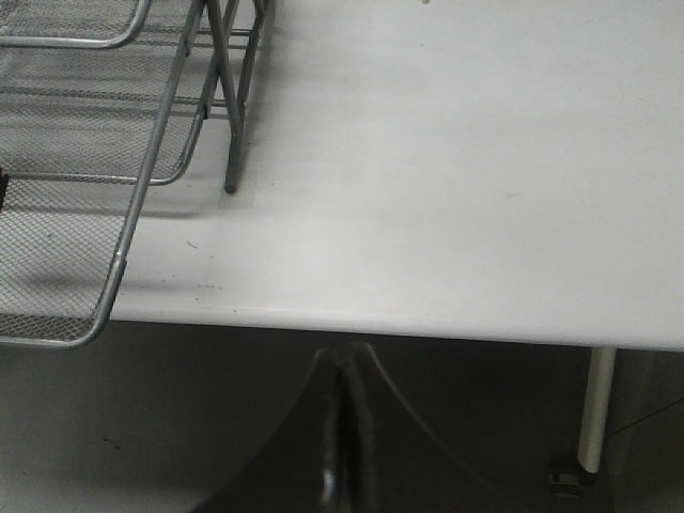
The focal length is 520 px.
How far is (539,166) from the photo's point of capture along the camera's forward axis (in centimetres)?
46.7

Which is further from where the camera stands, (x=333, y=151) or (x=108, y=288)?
(x=333, y=151)

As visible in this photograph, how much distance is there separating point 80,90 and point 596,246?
0.48 m

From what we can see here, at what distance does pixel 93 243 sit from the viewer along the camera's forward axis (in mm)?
434

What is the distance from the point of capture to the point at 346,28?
56.6cm

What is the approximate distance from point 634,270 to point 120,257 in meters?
0.37

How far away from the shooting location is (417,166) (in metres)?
0.47

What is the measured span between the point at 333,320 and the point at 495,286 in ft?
0.42

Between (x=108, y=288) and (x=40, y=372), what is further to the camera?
(x=40, y=372)

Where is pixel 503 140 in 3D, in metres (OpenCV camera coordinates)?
(0.151, -0.095, 0.483)

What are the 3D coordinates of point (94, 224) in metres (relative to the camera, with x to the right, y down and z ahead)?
(-0.204, -0.016, 0.443)

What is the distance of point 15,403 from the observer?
43.66 inches

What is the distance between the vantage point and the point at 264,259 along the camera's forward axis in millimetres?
424

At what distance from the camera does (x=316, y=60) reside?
542mm

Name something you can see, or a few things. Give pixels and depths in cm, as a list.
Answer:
- white table [460,159]: 47.2 cm
- rack [97,159]: 46.1 cm

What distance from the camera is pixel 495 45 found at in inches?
21.60

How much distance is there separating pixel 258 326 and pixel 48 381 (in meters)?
0.94

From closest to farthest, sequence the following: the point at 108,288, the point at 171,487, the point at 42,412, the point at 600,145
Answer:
the point at 108,288 → the point at 600,145 → the point at 171,487 → the point at 42,412
